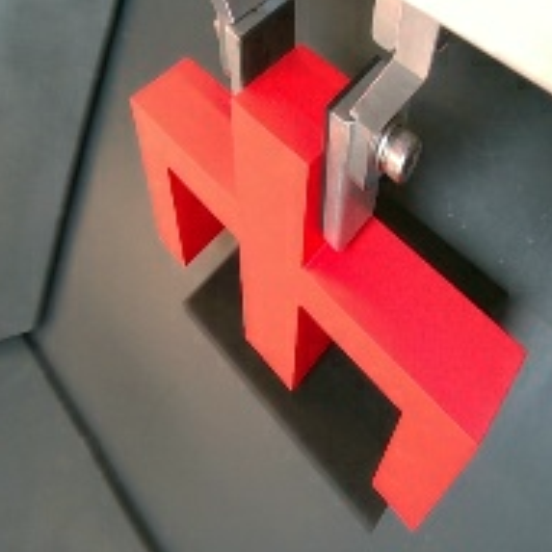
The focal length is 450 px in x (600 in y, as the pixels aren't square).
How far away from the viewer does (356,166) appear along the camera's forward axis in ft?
0.372

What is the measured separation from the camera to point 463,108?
19.0 centimetres

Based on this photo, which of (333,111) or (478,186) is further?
(478,186)

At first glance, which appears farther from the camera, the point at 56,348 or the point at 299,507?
the point at 56,348

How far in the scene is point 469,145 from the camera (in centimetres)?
18.9

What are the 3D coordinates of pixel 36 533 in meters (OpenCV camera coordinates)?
(-0.167, 0.134, 0.312)

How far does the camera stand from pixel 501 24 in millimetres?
69

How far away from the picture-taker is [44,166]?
31.8 cm

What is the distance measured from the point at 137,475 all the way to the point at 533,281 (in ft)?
0.868

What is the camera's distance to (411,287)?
13.9 cm

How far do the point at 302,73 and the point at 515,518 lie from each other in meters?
0.163

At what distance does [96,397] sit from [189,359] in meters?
0.099

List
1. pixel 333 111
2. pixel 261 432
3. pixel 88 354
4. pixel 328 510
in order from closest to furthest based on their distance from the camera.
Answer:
pixel 333 111, pixel 328 510, pixel 261 432, pixel 88 354

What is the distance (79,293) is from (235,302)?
169 millimetres

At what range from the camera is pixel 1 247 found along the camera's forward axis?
0.335 metres

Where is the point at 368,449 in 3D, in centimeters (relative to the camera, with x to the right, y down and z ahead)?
(4.0, 5.7, 19.6)

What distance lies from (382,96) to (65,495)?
0.316 m

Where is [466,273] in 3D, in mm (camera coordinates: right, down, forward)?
(78, -1, 184)

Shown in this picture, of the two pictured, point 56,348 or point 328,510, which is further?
point 56,348

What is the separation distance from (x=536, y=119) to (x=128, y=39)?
243 mm

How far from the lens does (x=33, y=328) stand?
0.362 m

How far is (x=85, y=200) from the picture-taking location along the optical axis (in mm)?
330

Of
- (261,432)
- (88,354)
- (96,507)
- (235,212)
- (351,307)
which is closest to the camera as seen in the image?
(351,307)
